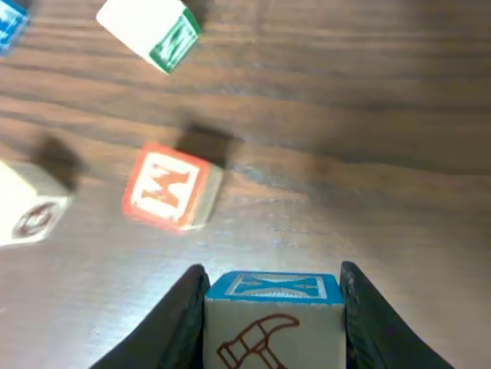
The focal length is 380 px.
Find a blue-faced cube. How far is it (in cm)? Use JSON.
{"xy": [274, 326], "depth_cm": 7.4}
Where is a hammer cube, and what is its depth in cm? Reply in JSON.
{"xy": [9, 201], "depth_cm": 16.4}
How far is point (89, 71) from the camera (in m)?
0.203
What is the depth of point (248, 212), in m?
0.184
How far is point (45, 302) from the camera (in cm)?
18.9
